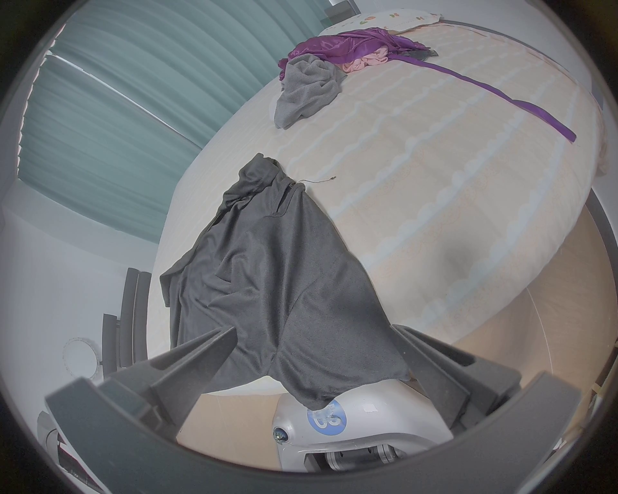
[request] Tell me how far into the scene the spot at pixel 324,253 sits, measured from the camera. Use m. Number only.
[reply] 0.192
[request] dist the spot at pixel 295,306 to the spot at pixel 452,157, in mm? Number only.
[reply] 260
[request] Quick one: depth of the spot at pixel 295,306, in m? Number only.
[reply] 0.189
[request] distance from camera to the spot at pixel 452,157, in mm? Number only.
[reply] 144
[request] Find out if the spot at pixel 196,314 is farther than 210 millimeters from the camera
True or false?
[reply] True
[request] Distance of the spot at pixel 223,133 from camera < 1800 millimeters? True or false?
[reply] True
